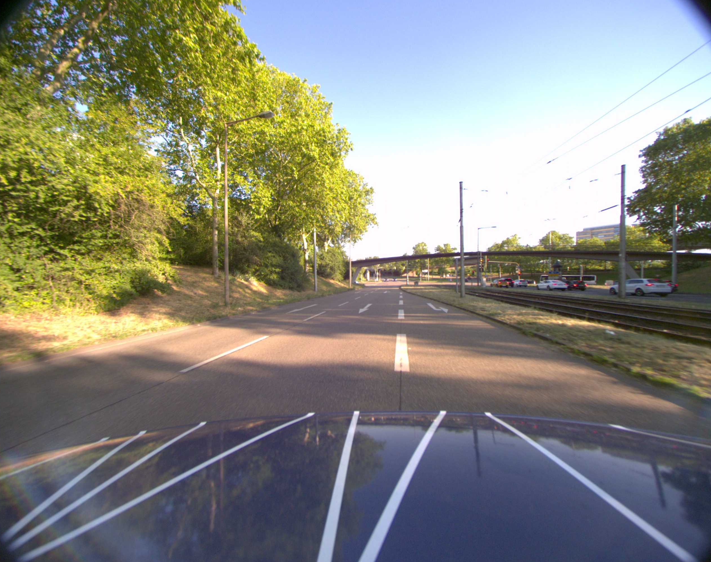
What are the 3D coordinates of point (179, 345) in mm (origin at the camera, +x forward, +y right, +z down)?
(7358, -5044, 1846)

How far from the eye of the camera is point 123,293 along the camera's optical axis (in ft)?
35.0

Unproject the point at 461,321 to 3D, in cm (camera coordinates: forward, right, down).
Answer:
(1009, 422, 159)

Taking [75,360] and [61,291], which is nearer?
[75,360]

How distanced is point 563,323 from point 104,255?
17.3 m

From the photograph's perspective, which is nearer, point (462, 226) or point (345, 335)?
point (345, 335)

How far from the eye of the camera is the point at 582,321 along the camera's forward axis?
905 cm

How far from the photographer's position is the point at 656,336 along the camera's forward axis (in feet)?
23.8

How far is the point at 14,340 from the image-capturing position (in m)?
6.68

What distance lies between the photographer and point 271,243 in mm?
27079

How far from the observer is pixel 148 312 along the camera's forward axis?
35.9ft

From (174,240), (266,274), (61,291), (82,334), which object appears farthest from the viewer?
(266,274)

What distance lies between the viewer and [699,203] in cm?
3067

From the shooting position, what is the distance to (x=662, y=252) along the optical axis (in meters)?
36.9

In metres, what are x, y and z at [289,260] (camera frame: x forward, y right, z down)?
(26.55, -6.77, -2.07)

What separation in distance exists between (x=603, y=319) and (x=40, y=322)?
19527 millimetres

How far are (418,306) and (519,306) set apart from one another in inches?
214

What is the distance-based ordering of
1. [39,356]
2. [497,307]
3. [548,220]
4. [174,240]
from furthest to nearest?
[548,220], [174,240], [497,307], [39,356]

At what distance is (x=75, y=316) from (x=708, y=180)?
5593 centimetres

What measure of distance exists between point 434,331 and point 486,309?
5.34m

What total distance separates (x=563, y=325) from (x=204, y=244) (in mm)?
25236

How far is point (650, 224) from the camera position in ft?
140

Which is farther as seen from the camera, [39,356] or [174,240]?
[174,240]
